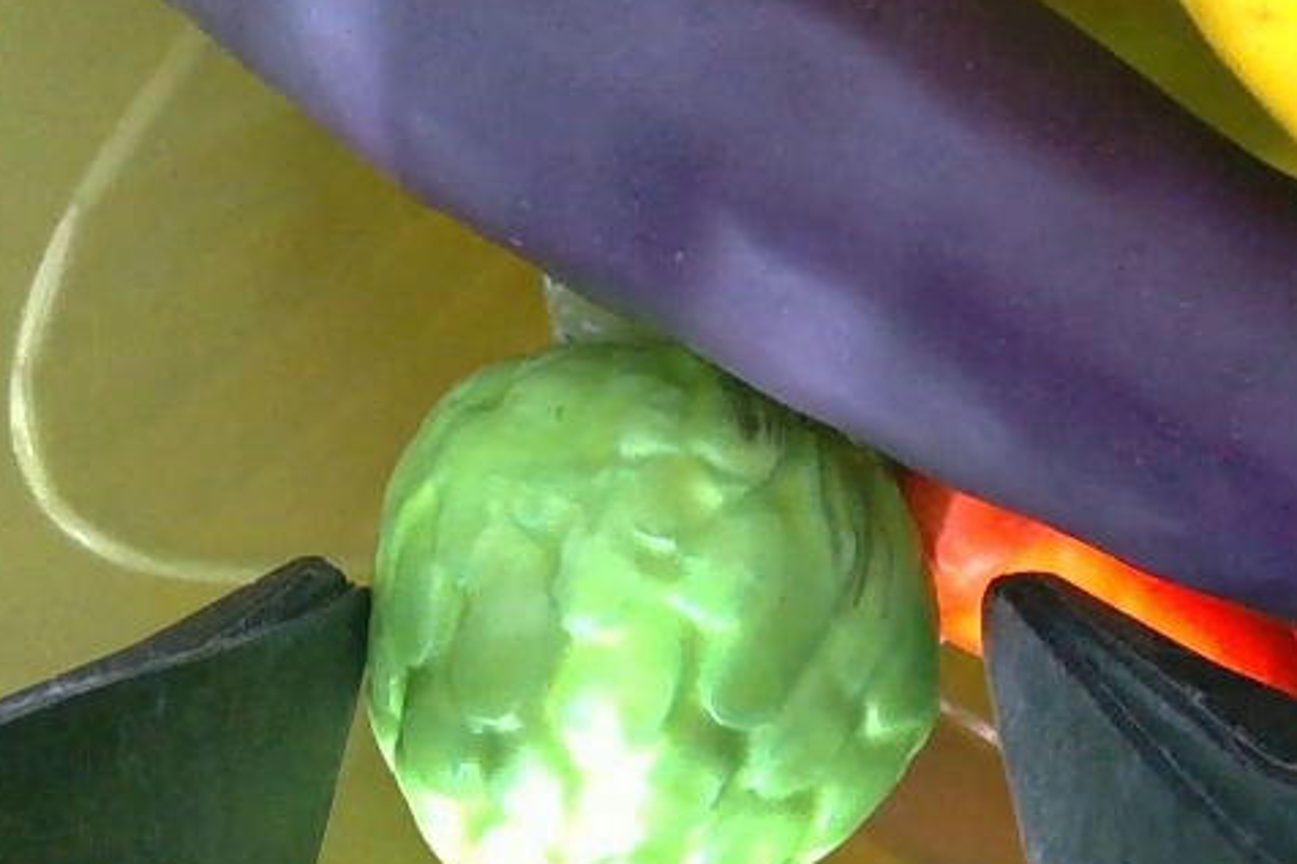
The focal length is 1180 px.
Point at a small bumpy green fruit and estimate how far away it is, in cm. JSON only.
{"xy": [655, 655], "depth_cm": 11.7}
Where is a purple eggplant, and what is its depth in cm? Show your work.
Pixel: (647, 47)
Opposite edges: (861, 437), (1091, 41)
Size in the image = √((1091 − 861)² + (437 − 41)²) = 458 px
Real size ≈ 3.8 cm
Distance from the camera = focal length × real size / size in the image = 1180 × 3.8 / 458 = 9.8 cm
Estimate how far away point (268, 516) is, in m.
0.17
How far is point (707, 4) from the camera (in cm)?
9.3
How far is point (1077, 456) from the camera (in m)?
0.10
